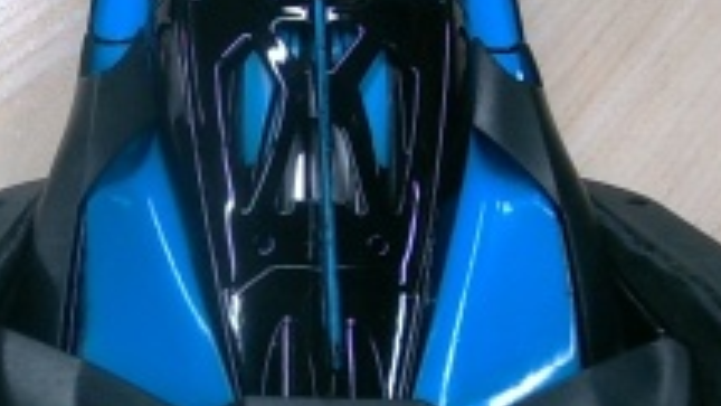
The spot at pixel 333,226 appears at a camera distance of 7 cm.
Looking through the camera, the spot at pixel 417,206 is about 8 cm away.
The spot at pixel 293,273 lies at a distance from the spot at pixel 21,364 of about 3 cm.
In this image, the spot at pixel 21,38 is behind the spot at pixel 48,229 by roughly 5 cm.
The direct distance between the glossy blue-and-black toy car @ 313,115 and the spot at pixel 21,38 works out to 8 cm.
